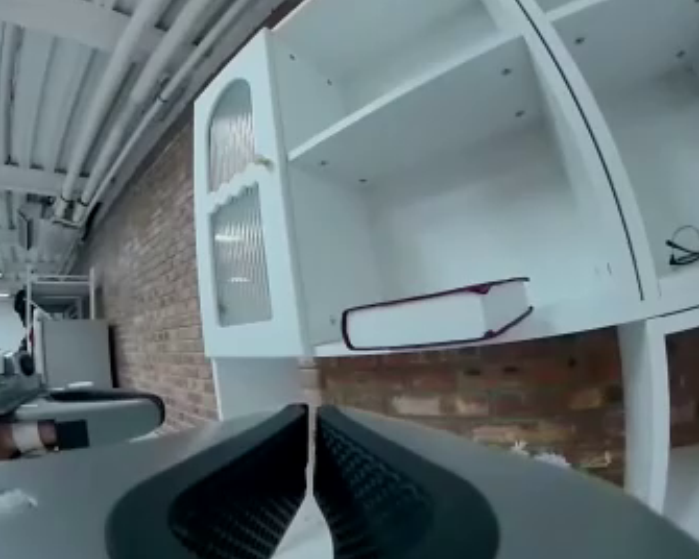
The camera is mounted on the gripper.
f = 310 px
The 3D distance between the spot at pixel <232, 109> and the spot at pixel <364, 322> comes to 0.550 m.
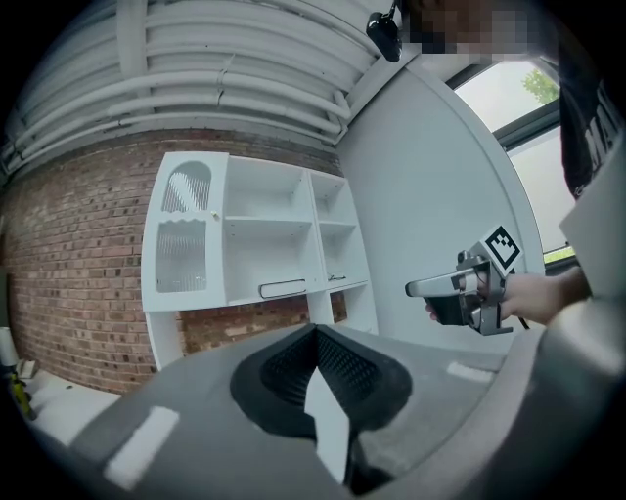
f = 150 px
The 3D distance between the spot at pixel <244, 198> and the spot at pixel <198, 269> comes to 0.512 m.
